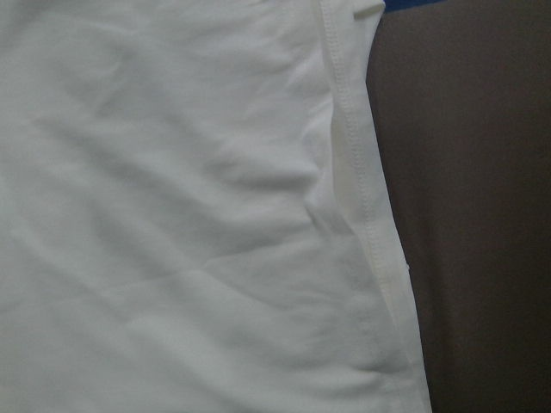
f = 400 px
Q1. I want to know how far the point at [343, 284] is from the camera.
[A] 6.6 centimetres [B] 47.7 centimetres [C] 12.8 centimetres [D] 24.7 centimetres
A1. [D]

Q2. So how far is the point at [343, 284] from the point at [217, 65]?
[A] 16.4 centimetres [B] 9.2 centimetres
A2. [A]

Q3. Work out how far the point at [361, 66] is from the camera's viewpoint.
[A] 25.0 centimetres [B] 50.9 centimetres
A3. [A]

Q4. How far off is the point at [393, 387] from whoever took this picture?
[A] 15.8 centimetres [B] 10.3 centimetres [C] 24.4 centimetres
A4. [C]

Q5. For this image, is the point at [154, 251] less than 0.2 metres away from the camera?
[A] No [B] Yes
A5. [A]

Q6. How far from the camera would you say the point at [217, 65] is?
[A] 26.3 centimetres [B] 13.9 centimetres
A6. [A]

